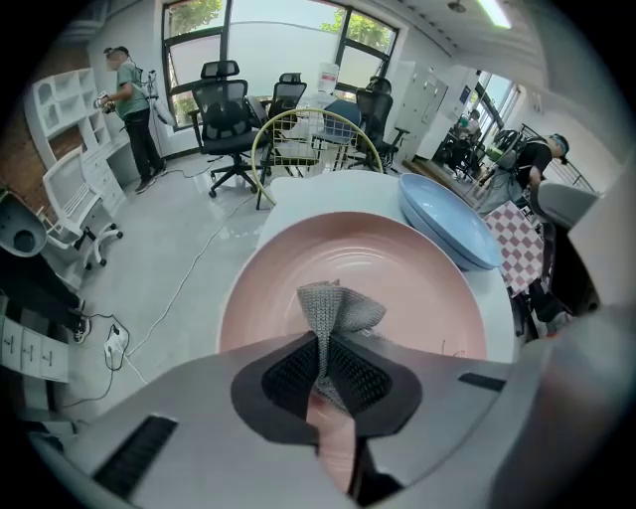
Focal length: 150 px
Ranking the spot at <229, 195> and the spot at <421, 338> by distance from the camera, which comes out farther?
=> The spot at <229, 195>
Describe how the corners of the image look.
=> Dark, with fisheye vignetting.
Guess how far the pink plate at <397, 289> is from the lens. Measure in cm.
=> 16.3cm
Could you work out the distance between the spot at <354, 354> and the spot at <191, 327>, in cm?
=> 93.6cm
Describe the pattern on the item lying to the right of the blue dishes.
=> It has a checkered pattern of pale and dark reddish squares.
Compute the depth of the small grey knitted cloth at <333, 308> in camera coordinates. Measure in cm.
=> 8.0cm
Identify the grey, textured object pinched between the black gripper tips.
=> It is a piece of grey knitted-looking cloth.
